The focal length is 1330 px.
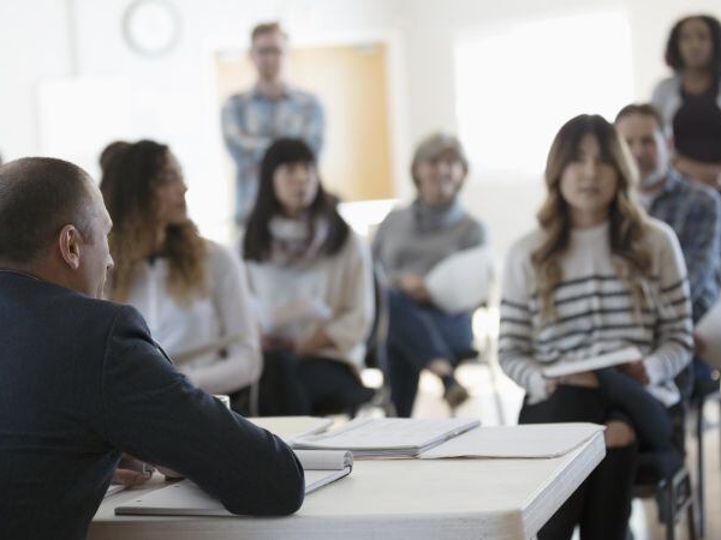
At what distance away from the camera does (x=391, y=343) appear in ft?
15.3

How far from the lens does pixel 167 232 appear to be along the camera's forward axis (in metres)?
3.33

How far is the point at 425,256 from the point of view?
4.98 meters

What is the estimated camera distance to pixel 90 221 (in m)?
1.62

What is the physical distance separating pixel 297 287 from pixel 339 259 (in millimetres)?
163

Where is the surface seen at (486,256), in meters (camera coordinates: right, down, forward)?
(0.45, -0.05, 4.80)

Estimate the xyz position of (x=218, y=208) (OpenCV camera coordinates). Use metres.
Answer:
(-0.98, -0.43, 9.19)

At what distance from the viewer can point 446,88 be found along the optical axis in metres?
9.36

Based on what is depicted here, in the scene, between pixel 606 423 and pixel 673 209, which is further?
pixel 673 209

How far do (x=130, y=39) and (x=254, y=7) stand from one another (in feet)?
2.88

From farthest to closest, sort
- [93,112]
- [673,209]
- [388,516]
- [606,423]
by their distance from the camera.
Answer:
[93,112] > [673,209] > [606,423] > [388,516]

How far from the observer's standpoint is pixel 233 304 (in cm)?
337

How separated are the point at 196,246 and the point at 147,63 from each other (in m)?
5.99

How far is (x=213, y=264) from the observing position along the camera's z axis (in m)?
3.37

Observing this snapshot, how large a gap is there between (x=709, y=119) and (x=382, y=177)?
15.5ft

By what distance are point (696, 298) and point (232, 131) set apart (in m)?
2.91

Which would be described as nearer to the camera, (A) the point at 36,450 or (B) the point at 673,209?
(A) the point at 36,450

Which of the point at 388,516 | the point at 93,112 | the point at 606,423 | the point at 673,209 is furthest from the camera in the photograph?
the point at 93,112

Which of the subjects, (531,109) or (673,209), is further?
(531,109)

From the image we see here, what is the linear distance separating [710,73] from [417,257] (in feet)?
4.28

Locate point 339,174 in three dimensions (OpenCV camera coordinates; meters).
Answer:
(-0.15, -0.68, 9.55)

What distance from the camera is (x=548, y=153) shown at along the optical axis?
3.16m

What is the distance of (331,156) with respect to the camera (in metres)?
9.55
